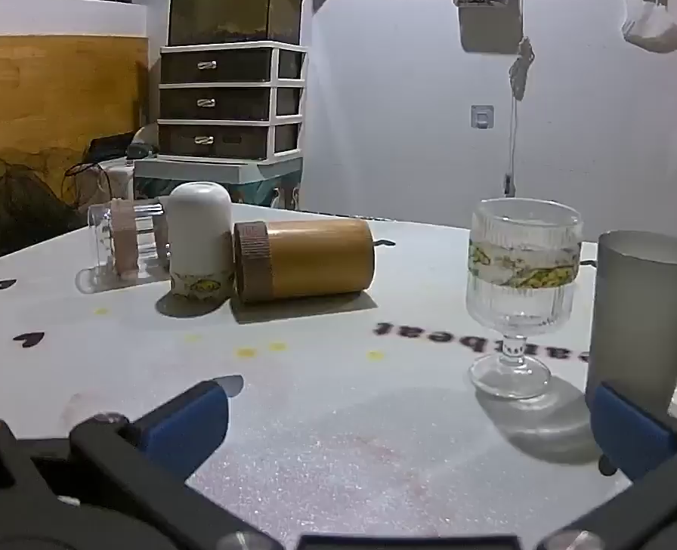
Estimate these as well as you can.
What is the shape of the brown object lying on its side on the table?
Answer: A cylinder
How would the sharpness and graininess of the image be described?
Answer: Slightly soft and grainy
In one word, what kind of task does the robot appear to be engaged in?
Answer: Manipulation
How far does the camera sit from the spot at pixel [446, 424] in cm?
Answer: 32.9 cm
Find how much deeper the spot at pixel [640, 59] is than the spot at pixel [374, 525] in this image. [cm]
Answer: 82.0 cm
